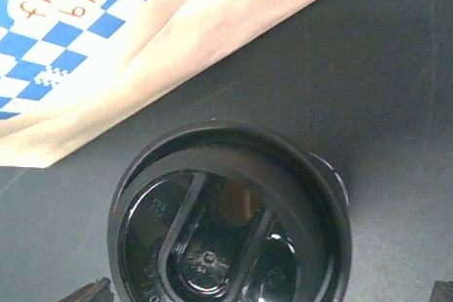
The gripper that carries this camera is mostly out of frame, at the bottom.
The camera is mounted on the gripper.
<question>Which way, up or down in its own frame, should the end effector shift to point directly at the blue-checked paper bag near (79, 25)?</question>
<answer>up</answer>
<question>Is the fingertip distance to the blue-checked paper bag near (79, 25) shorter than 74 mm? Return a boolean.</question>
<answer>false</answer>
